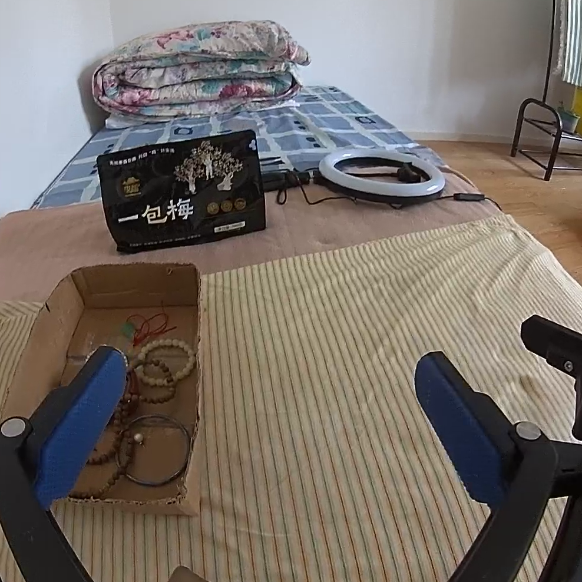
Which half of the picture (right or left) would you mask so that the part of the open cardboard box at (183, 409) stays visible? right
If only the right half of the picture were kept, would the part of the open cardboard box at (183, 409) be cropped out? yes
